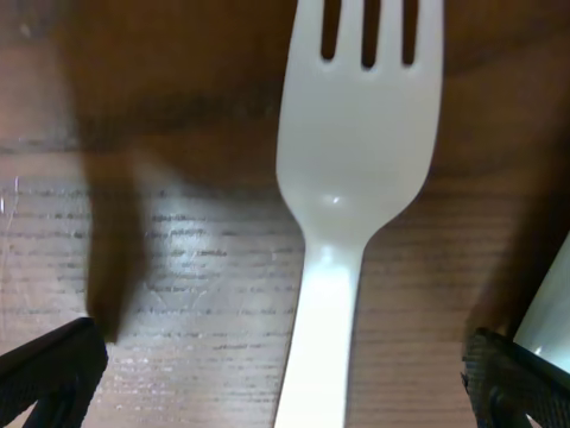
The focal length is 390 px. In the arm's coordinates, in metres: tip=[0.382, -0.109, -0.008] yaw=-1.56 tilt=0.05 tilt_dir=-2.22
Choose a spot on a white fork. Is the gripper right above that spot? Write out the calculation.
White fork: at (356, 131)
Where the gripper would land: (280, 340)
Offset right in the image ≈ 0.014 m
Offset up in the image ≈ 0.054 m
Image right, in the arm's axes = (cos(yaw), sin(yaw)) = (cos(-1.56), sin(-1.56)) = (0.011, -1.000)
Image up, in the arm's axes = (-sin(yaw), cos(yaw)) = (1.000, 0.011)
Move = offset right * image right + offset up * image up = 0.014 * (0.011, -1.000) + 0.054 * (1.000, 0.011) = (0.054, -0.013) m
Goal = tip + move = (0.382, -0.109) + (0.054, -0.013) = (0.436, -0.122) m
Distance to move = sqrt(0.054^2 + (-0.013)^2) = 0.056 m
Lined up (within 0.02 m)? 0.056 >= 0.02, so no
